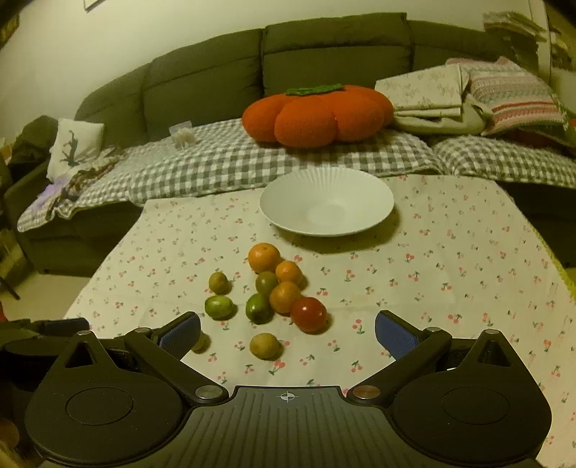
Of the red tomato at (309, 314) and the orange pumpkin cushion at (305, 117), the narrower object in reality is the red tomato.
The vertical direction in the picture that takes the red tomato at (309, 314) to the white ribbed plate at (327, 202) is up.
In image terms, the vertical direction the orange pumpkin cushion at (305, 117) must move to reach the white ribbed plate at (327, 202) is down.
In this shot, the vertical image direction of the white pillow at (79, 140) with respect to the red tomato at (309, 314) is up.
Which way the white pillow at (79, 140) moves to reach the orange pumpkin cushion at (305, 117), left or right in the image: right.
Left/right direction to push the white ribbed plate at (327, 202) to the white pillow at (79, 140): left.
